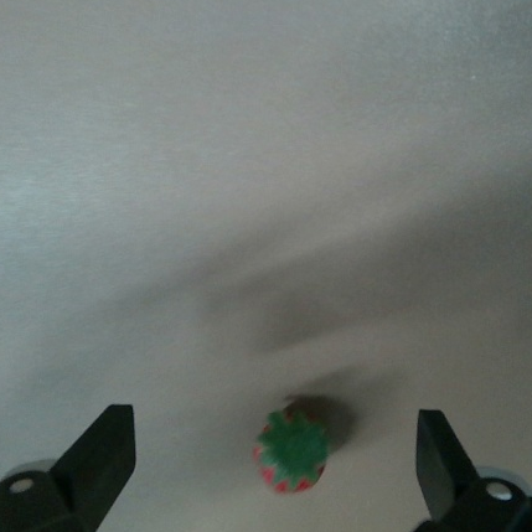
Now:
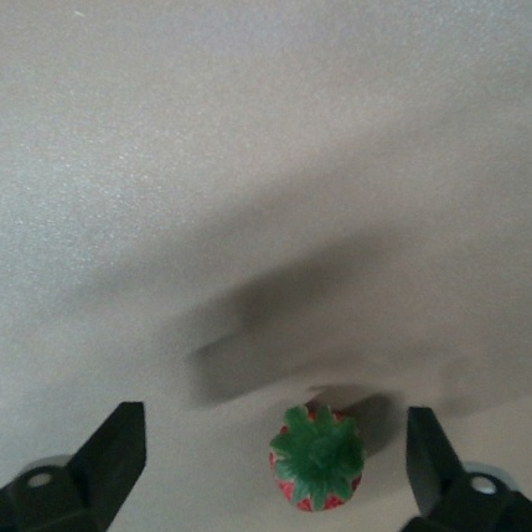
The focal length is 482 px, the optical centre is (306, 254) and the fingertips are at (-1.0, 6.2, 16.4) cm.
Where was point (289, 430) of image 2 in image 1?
[270, 429]
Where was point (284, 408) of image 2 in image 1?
[265, 412]
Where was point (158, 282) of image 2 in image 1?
[163, 301]
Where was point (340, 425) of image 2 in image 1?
[311, 425]
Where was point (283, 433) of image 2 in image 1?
[266, 431]
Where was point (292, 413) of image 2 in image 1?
[273, 415]
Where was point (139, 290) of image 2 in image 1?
[146, 307]
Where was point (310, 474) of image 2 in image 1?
[286, 463]
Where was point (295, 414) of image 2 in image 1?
[276, 417]
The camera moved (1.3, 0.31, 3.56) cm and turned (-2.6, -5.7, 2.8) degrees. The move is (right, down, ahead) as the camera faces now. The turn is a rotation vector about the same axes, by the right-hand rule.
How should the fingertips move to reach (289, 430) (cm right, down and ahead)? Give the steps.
Same point in image 1: (270, 429)
Lens distortion: small
Corrected for the turn = (270, 429) rotated by (2.6, 5.7, -2.8) degrees = (326, 405)
Parallax in x = 326 - 289 = 37 px
Pixels from centre = 326 - 306 = 20 px
Depth = (focal length * move right - pixels from centre * move ahead) / parallax = (482 * 1.3 - 20 * 3.56) / 37 = (626.6 - 71.2) / 37 = 555.4 / 37 = 15.0 cm
Right of the camera = (x - centre x) * depth / focal length = (289 - 306) * 15.0 / 482 = -0.5 cm
Down from the camera = (y - centre y) * depth / focal length = (430 - 254) * 15.0 / 482 = 5.5 cm
From the fingertips = (right, down, depth) - fingertips = (-0.5, 5.5, 15.0) - (-1.0, 6.2, 16.4) = (0.5, -0.7, -1.4) cm
If I closed now, would that point be between the fingertips? yes
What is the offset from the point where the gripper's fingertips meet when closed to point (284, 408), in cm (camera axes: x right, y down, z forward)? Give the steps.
Same point in image 1: (265, 412)
Lens distortion: small
Corrected for the turn = (265, 412) rotated by (2.6, 5.7, -2.8) degrees = (320, 388)
Parallax in x = 320 - 284 = 36 px
Pixels from centre = 320 - 306 = 14 px
Depth = (focal length * move right - pixels from centre * move ahead) / parallax = (482 * 1.3 - 14 * 3.56) / 36 = (626.6 - 49.84) / 36 = 576.76 / 36 = 16.0 cm
Right of the camera = (x - centre x) * depth / focal length = (284 - 306) * 16.0 / 482 = -0.7 cm
Down from the camera = (y - centre y) * depth / focal length = (408 - 254) * 16.0 / 482 = 5.1 cm
From the fingertips = (right, down, depth) - fingertips = (-0.7, 5.1, 16.0) - (-1.0, 6.2, 16.4) = (0.3, -1.1, -0.4) cm
If I closed now, would that point be between the fingertips? maybe
